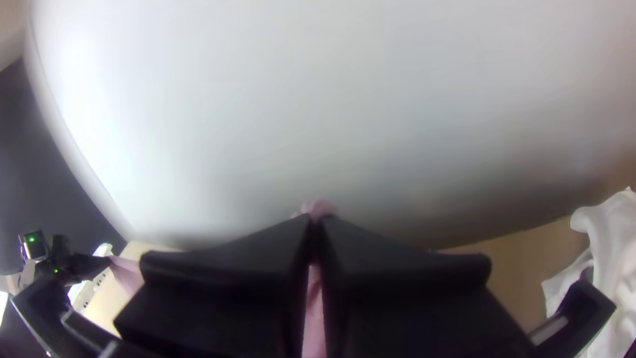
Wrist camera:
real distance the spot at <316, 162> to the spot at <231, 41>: 8.3 in.
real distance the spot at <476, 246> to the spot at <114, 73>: 28.0 in.
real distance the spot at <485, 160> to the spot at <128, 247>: 36.1 in.
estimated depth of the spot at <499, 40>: 7.5 in.
